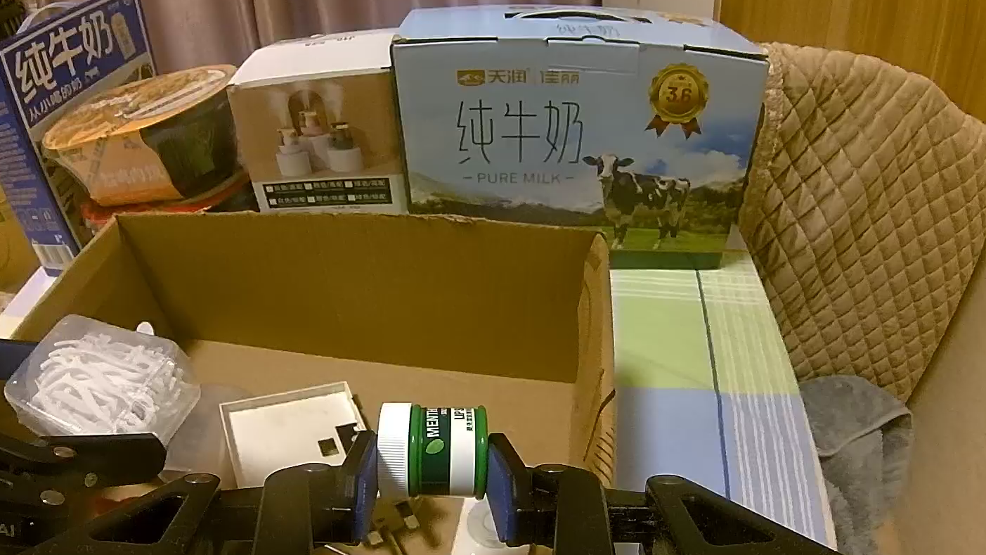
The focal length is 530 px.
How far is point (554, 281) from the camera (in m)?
0.290
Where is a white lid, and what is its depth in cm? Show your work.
Pixel: (396, 415)
Edge pixels: (390, 501), (396, 403)
Span in the image = sqrt((396 - 390)^2 + (501 - 403)^2) = 98 px
True span: about 2.7 cm
Distance = focal length * true span / span in the image = 530 * 2.7 / 98 = 14.6 cm
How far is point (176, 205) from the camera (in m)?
0.412
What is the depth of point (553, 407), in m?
0.342
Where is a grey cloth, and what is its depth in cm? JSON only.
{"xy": [860, 428], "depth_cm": 49.5}
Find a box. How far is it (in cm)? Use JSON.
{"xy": [618, 123], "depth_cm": 34.2}
